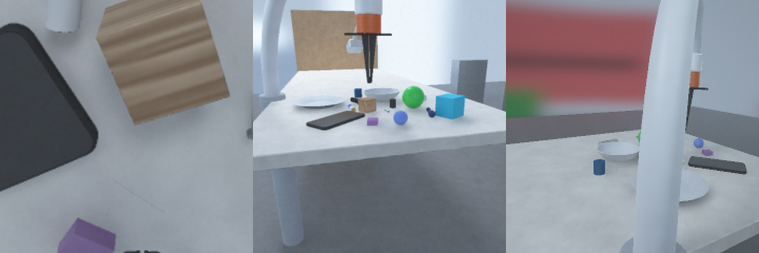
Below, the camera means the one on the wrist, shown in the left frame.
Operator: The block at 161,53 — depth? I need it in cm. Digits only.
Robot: 14.0
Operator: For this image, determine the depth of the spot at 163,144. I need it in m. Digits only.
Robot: 0.203
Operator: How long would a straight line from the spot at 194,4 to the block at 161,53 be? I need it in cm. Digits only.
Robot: 2.0
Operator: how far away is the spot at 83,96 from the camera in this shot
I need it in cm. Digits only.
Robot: 19.1
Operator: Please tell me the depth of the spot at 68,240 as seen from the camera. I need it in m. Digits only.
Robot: 0.226
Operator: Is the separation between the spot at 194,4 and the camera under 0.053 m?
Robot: Nope.
